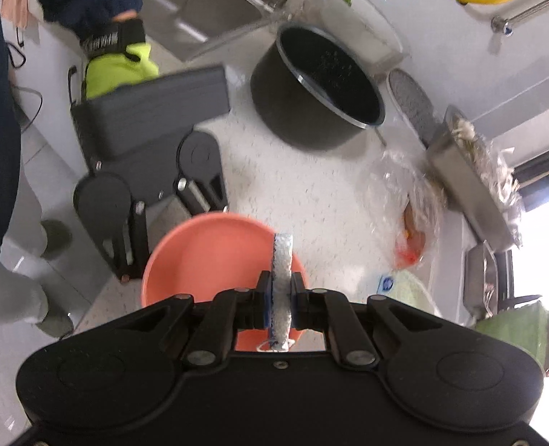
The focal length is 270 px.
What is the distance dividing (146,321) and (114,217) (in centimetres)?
11.0

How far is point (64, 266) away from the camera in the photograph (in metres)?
0.755

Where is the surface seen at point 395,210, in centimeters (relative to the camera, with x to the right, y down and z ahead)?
(22.7, -2.3, 46.7)

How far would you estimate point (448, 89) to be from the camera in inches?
22.66

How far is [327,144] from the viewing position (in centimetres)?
37.9

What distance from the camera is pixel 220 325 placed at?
0.071 meters

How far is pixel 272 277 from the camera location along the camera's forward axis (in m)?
0.119

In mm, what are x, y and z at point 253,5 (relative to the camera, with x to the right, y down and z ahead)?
(-55, -510, 478)

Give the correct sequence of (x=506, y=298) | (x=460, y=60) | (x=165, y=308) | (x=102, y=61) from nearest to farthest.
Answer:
1. (x=165, y=308)
2. (x=102, y=61)
3. (x=506, y=298)
4. (x=460, y=60)

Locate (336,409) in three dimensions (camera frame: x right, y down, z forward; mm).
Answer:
(12, 36, 41)

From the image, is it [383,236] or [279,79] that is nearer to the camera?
[279,79]

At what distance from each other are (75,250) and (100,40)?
92.8cm

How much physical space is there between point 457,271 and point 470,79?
54.7 centimetres

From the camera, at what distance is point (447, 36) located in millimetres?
464

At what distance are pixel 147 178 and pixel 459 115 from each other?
0.638m

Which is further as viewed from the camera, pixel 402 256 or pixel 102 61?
pixel 402 256

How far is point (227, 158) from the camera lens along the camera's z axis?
332 mm

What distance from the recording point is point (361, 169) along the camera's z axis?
18.55 inches

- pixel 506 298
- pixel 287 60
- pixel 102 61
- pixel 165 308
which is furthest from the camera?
pixel 506 298

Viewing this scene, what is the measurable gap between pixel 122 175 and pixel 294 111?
0.797ft

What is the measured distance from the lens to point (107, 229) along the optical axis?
0.154 m

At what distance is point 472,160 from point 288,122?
37.5 centimetres

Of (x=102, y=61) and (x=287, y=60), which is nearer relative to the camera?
(x=102, y=61)
